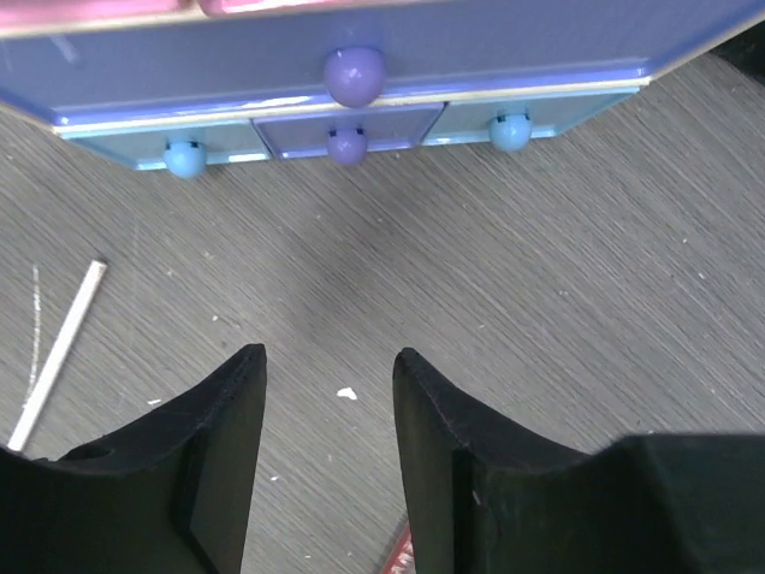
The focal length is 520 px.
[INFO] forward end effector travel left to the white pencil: 0.10 m.
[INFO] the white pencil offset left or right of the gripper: 0.13 m to the left.
